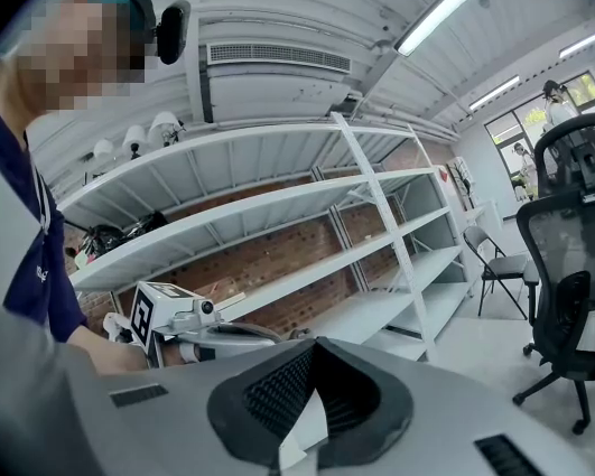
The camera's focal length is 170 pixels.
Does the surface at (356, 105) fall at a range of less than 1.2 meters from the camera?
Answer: nope
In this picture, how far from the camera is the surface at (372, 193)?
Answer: 0.99 meters
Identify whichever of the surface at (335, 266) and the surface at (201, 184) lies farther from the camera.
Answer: the surface at (201, 184)
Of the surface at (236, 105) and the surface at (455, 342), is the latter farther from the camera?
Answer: nope
